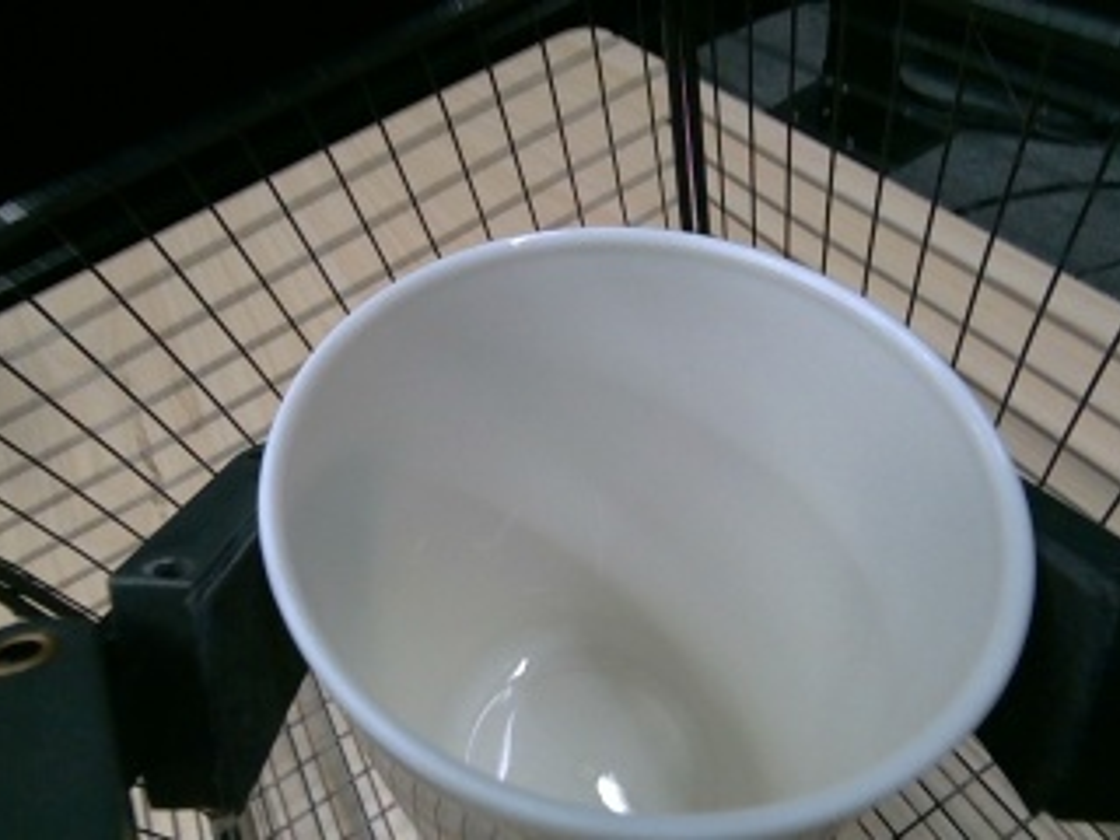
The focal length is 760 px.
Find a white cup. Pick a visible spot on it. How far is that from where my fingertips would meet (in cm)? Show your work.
Where the fingertips would meet: at (591, 464), depth ~ 11.2 cm
White cup: at (649, 526), depth ~ 11.4 cm
Forward = object depth - fingertip depth = 11.4 - 11.2 = 0.2 cm
Right of the fingertips ~ 0.9 cm
Down from the fingertips ~ 0.9 cm
Straight-line distance = sqrt(forward**2 + right**2 + down**2) = sqrt(0.2**2 + 0.9**2 + 0.9**2) = 1.3 cm
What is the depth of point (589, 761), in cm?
12.7
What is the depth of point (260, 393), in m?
0.34
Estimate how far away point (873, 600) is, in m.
0.08
